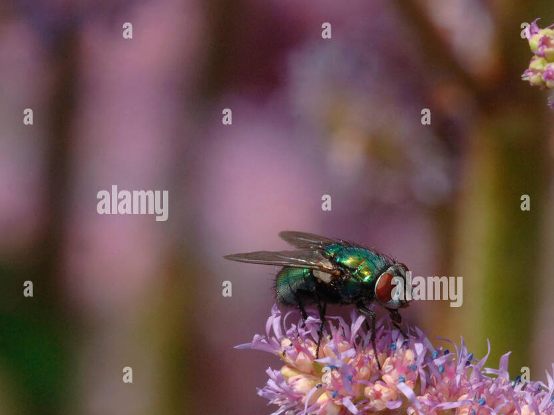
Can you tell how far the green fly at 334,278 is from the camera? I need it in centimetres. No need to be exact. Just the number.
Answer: 8
